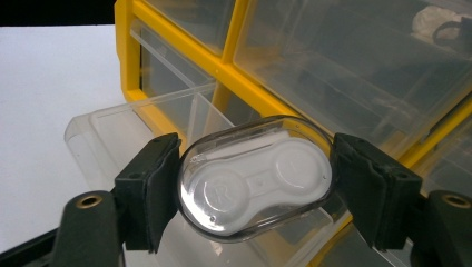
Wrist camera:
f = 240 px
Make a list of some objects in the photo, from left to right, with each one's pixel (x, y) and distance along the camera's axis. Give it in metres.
1. clear plastic drawer: [165, 70]; 0.224 m
2. clear plastic drawer: [207, 21]; 0.169 m
3. yellow drawer organizer: [346, 66]; 0.116 m
4. clear plastic drawer: [383, 73]; 0.106 m
5. clear plastic drawer: [449, 167]; 0.100 m

